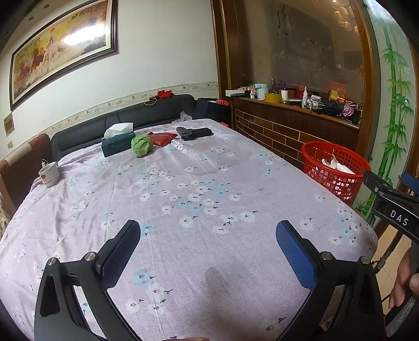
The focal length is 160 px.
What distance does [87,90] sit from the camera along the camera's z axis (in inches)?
49.30

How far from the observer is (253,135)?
1107 mm

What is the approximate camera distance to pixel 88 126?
1.280 metres

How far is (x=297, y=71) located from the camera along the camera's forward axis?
0.717 meters

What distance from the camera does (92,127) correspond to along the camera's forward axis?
128.8 cm

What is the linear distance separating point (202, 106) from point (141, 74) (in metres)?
0.832

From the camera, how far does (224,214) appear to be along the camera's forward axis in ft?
0.816

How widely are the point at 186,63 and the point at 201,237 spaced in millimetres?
1911

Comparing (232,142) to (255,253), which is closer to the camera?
(255,253)

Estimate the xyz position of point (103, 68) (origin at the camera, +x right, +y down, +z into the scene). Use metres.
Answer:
(-1.176, -1.177, 1.218)

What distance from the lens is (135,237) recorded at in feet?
0.308

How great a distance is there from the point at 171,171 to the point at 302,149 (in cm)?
32.8

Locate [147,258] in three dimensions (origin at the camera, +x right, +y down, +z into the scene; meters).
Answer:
(-0.081, 0.111, 0.183)

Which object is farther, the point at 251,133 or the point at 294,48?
the point at 251,133

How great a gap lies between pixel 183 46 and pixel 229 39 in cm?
62.6

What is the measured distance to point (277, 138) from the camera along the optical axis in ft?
2.850

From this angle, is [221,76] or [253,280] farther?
[221,76]
